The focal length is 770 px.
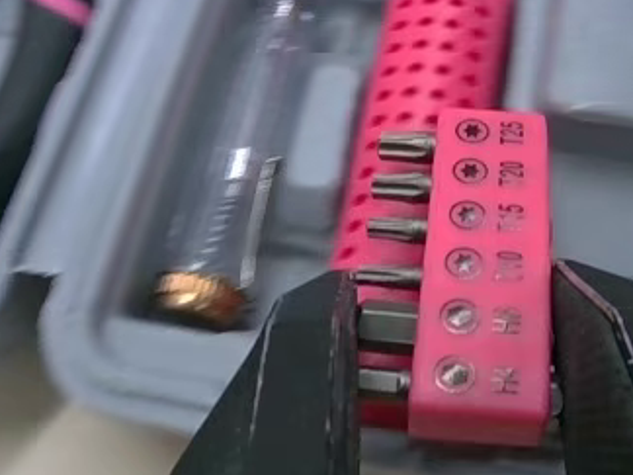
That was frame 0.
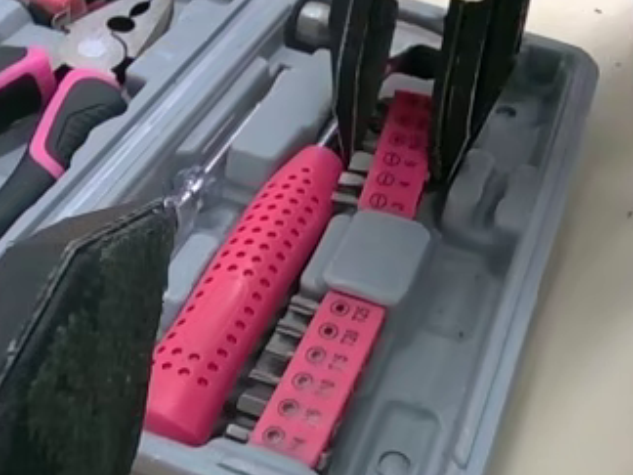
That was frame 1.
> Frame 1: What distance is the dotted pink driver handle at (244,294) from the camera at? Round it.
19 cm
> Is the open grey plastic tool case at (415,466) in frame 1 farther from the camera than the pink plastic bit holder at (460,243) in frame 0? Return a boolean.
True
